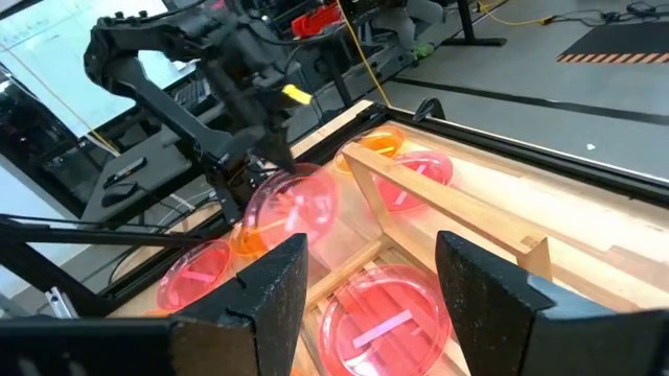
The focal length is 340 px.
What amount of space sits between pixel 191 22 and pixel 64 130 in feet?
11.106

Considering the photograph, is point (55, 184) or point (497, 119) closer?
point (497, 119)

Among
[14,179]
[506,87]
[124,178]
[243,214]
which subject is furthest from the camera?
[14,179]

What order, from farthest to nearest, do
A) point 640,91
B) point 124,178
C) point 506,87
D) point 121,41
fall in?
1. point 506,87
2. point 640,91
3. point 124,178
4. point 121,41

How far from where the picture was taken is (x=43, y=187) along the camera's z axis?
115.11 inches

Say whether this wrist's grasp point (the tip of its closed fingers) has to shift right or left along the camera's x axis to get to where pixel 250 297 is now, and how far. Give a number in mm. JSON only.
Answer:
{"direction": "left", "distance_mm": 28}

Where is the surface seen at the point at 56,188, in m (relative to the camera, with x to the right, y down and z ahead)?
(-2.590, -0.005, 3.056)

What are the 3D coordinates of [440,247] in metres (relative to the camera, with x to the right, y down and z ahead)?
(0.029, 0.017, 0.100)

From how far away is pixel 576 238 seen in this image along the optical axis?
384 millimetres

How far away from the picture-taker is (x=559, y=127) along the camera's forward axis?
185.7cm

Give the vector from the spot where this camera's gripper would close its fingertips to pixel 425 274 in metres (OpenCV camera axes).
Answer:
(0.095, 0.088, 0.316)

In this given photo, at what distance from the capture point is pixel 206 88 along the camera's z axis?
41.78 inches

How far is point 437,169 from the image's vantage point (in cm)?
58.1

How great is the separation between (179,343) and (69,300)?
2.554 ft

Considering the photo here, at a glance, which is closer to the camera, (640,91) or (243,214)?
(243,214)

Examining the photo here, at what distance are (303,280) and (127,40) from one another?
0.599 metres

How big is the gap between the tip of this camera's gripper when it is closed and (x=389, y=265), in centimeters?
36.9

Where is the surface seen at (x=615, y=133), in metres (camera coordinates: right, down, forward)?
(1.349, -0.276, 1.657)

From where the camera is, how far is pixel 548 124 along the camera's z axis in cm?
191.4

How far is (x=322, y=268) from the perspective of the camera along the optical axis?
1.700ft

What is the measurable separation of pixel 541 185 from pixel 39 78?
141.66 inches

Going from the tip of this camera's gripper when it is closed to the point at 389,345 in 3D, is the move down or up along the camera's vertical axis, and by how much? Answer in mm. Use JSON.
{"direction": "down", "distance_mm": 155}

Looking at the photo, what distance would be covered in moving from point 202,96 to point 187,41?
0.597 meters

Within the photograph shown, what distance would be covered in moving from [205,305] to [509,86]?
2760mm

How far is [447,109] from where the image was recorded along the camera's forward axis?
99.53 inches

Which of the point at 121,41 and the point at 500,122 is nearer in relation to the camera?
the point at 121,41

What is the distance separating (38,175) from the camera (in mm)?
2934
